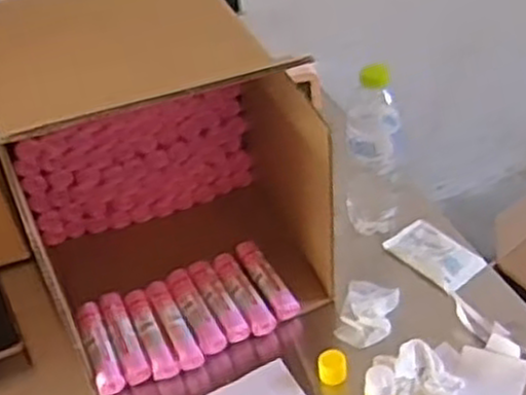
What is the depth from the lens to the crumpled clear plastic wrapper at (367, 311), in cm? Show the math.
Edge pixels: (376, 284), (356, 348)
True span parallel to the image plane ≈ 8.2 cm
Span in pixels = √((376 − 356)² + (348 − 284)²) = 67 px
Focal length ≈ 770 px
Distance = focal length × true span ÷ span in pixels = 770 × 8.2 ÷ 67 = 94.2 cm
